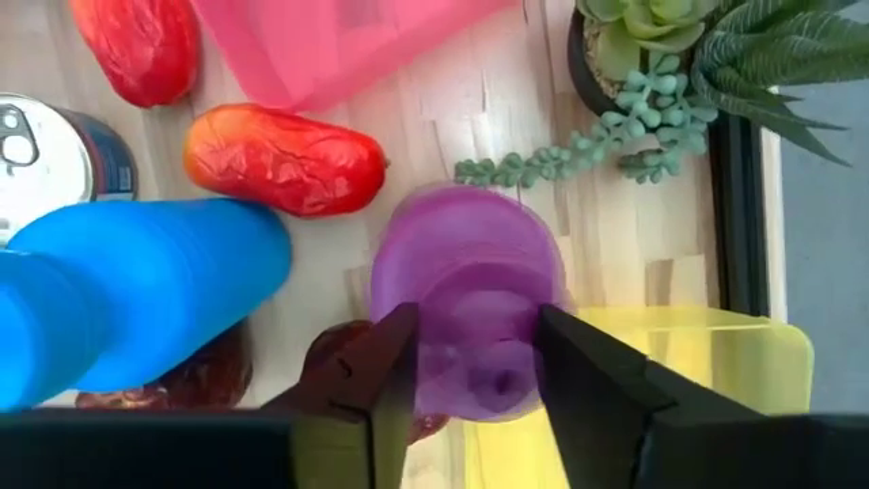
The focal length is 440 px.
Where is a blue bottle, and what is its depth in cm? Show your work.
Location: (133, 277)
Opposite edges: (122, 202), (155, 380)
Apparent span = √((155 − 122)² + (380 − 202)²) = 181 px
Real span ≈ 6.8 cm
Distance = focal length × real span ÷ apparent span = 440 × 6.8 ÷ 181 = 16.5 cm
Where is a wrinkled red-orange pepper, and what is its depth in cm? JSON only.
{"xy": [140, 33], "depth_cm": 22.9}
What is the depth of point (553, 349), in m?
0.091
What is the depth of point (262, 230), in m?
0.252
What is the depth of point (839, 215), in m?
1.133
